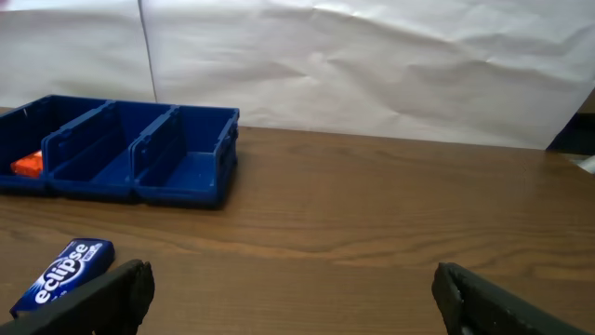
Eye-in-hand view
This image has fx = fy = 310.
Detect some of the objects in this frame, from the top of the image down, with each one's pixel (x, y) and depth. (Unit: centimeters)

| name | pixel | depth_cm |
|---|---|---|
| white paper sheet | [79, 47] | 53.6 |
| white paper sheet | [505, 73] | 53.3 |
| blue plastic bin | [23, 129] | 41.2 |
| blue plastic bin | [187, 154] | 49.2 |
| blue plastic bin | [89, 155] | 41.0 |
| orange packet | [31, 166] | 37.9 |
| blue eclipse gum pack | [84, 260] | 27.0 |

